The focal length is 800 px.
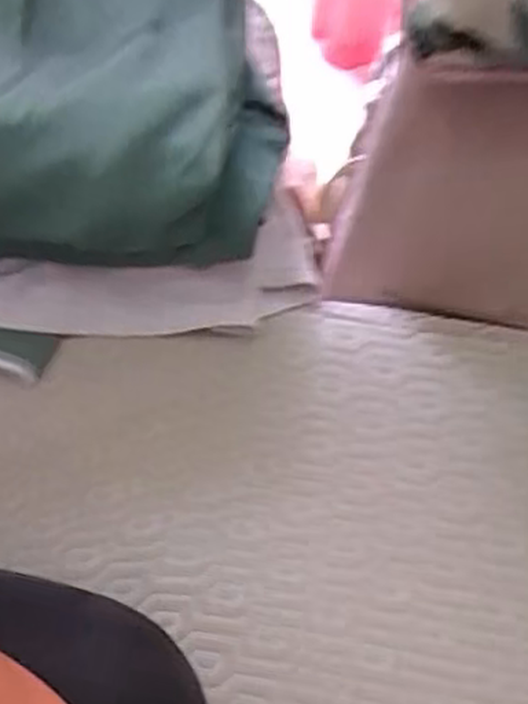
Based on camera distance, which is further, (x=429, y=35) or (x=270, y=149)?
(x=270, y=149)

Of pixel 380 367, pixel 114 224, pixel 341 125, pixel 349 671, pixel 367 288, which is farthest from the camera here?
pixel 341 125

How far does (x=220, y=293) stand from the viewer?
0.580 meters

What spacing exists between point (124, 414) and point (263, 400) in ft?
0.322

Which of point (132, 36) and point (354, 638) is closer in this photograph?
point (354, 638)

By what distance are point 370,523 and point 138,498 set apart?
156 millimetres

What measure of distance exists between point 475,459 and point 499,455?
0.017 m

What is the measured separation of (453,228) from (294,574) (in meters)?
0.274

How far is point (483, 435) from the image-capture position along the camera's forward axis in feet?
1.859

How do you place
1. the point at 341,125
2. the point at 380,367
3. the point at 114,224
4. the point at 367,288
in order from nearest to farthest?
the point at 114,224
the point at 380,367
the point at 367,288
the point at 341,125

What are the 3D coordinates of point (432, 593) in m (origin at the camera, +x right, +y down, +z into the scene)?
(0.110, 0.157, 0.511)

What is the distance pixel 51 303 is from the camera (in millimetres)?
570

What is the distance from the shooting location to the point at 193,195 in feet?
1.692

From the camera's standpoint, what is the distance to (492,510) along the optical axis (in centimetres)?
53.8

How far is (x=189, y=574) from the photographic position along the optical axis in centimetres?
50.3

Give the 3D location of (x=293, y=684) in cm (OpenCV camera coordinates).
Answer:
(1.9, 20.6, 47.3)

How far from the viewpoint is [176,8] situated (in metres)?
0.564

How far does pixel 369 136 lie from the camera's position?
0.717 metres

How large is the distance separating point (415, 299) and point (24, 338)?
1.000 ft

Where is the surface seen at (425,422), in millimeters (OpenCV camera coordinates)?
(112, 52, 570)

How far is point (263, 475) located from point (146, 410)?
92mm

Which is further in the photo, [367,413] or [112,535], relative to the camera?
[367,413]

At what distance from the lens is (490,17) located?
1.606ft
